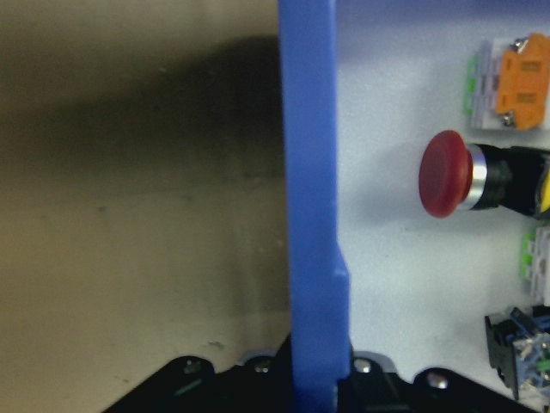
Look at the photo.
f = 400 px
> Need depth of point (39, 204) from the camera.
Approximately 25.8cm
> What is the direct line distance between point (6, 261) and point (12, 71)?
Approximately 12.5cm
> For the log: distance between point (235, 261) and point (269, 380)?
Approximately 16.8cm
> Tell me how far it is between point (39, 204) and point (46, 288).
Approximately 6.1cm
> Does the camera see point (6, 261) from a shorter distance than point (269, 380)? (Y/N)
N
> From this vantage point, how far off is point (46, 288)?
Approximately 27.5cm
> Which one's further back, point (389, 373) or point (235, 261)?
Point (235, 261)
